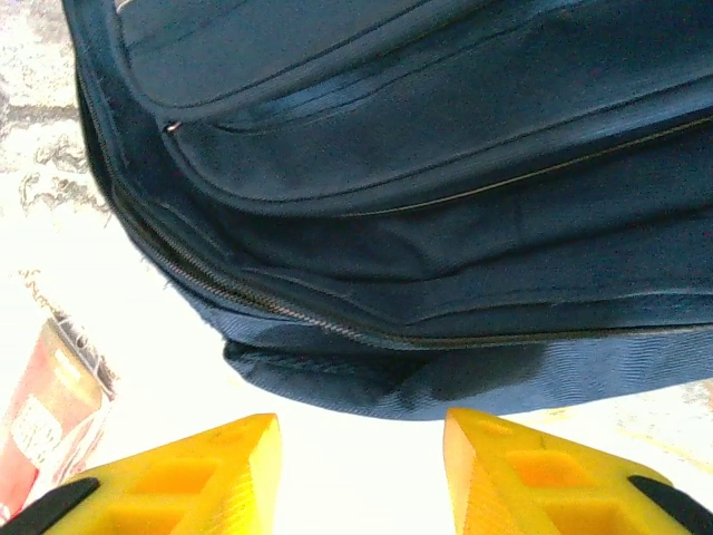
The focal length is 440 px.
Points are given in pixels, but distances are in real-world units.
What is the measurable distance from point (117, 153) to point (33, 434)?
0.726ft

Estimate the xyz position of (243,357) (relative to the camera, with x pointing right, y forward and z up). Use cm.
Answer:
(-3.8, 14.6, -3.0)

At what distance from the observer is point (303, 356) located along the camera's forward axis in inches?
5.47

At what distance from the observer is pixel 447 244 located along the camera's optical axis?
0.114m

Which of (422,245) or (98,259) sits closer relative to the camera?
(422,245)

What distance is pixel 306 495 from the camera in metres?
0.187

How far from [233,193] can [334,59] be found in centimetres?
5.1

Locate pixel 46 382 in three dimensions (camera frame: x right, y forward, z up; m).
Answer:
(-0.192, 0.265, -0.071)

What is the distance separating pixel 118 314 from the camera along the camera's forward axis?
0.812 feet

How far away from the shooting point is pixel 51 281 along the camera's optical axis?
27.8cm

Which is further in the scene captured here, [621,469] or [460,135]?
[460,135]

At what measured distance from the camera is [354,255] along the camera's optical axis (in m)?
0.124

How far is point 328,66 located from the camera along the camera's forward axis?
0.119 metres

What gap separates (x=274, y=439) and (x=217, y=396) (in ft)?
0.449

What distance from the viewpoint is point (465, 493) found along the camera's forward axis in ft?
0.257

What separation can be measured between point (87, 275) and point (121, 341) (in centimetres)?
5.0

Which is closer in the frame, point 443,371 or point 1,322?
point 443,371

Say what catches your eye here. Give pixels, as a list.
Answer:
- zips (334, 329)
